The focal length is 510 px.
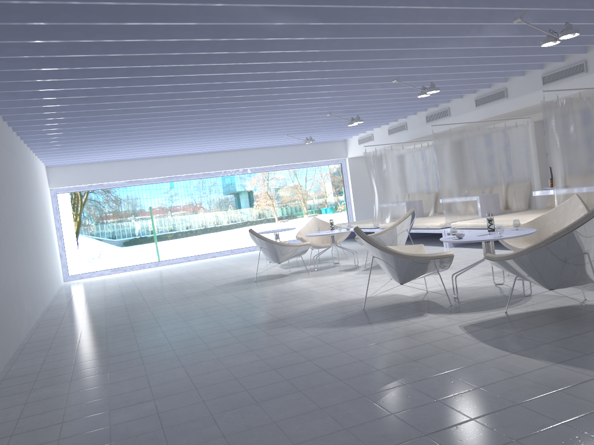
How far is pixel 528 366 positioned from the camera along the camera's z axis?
2784 millimetres

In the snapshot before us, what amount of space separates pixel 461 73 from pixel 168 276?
19.9 feet

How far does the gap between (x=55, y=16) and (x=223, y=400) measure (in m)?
2.74

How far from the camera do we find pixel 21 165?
23.4 feet

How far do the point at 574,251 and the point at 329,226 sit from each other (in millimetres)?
5738

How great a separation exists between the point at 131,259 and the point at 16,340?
817 cm

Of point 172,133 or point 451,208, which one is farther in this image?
point 172,133

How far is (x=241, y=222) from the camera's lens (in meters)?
14.0

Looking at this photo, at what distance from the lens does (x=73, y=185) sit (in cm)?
1092

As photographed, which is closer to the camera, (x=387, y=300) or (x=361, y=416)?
(x=361, y=416)

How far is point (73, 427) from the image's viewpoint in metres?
2.77

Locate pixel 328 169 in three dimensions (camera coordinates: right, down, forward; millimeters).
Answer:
(903, -1544, 14963)

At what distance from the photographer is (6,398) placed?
344 cm

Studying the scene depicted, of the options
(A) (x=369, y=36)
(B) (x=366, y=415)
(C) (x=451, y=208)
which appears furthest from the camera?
(C) (x=451, y=208)

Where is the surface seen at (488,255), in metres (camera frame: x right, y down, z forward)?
(1.44, 0.25, 3.87)

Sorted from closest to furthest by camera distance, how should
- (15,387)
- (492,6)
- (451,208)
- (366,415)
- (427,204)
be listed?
(366,415) < (15,387) < (492,6) < (451,208) < (427,204)

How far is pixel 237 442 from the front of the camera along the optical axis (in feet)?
7.66

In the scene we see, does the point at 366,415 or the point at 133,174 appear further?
the point at 133,174

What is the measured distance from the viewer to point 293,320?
4.60m

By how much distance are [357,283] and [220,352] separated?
2.55m

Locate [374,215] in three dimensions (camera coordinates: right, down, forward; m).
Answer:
(1.56, -0.15, 10.34)

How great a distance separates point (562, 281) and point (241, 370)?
2259 millimetres

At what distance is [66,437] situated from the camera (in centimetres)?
265
